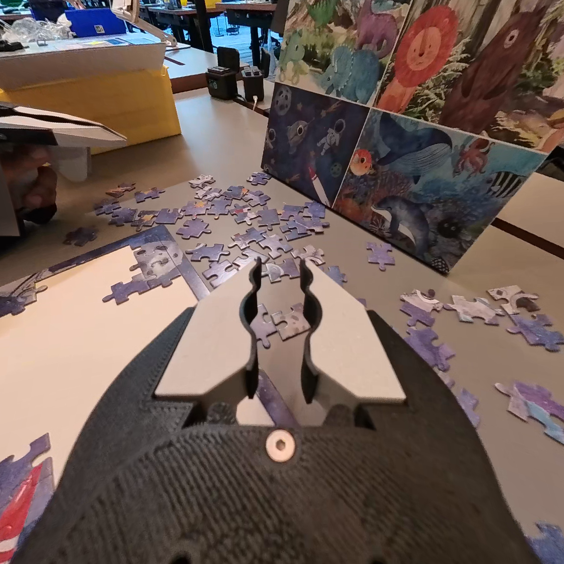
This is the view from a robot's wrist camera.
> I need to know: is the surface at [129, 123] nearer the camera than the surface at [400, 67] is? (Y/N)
N
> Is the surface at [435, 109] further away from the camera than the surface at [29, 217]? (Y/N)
N
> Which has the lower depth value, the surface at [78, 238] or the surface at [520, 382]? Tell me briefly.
The surface at [520, 382].
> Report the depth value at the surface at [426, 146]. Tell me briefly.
21.9 cm or so.
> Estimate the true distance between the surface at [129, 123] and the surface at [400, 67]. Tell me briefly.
approx 44.1 cm
